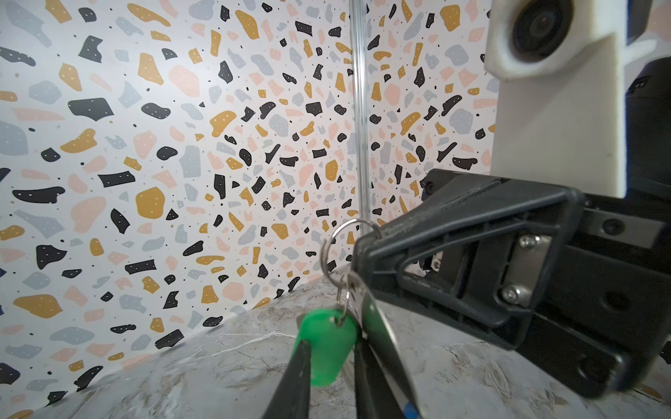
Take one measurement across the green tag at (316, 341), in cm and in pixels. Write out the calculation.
True span ≈ 2.2 cm
Opposite edges: (298, 332), (346, 358)
Span in the image = √((346 − 298)² + (358 − 332)²) = 55 px
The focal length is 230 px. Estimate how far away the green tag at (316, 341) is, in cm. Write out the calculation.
Depth = focal length × true span / span in the image = 230 × 2.2 / 55 = 9.2 cm
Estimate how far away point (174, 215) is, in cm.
55.3
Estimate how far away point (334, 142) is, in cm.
78.2
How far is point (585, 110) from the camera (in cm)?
8.4
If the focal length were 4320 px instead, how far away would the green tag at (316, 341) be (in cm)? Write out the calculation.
Depth = focal length × true span / span in the image = 4320 × 2.2 / 55 = 172.8 cm
